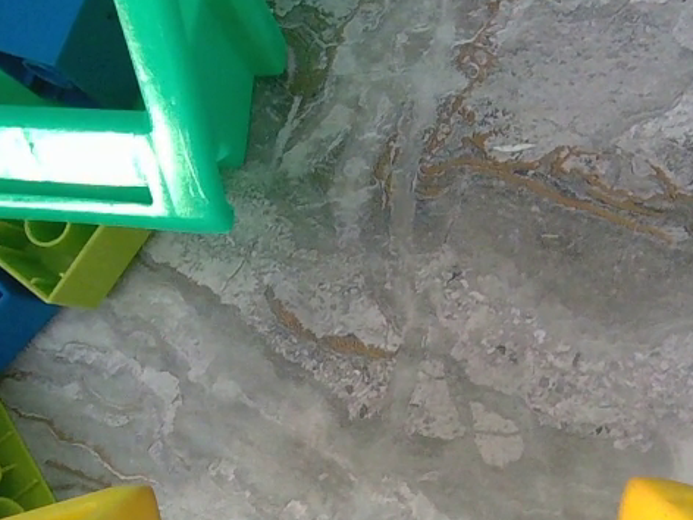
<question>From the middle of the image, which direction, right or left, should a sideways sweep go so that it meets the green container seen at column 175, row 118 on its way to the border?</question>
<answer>left</answer>
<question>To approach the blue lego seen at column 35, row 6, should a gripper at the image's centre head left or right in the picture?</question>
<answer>left</answer>
